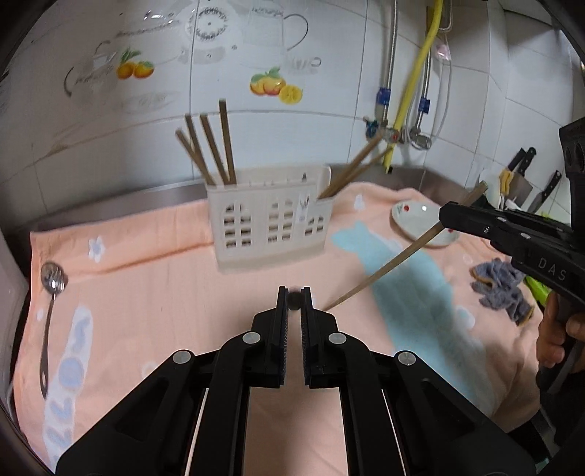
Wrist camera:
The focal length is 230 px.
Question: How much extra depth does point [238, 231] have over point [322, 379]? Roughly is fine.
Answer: 24 centimetres.

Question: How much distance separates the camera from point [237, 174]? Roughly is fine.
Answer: 32 centimetres.

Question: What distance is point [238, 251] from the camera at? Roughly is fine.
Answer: 32 centimetres.

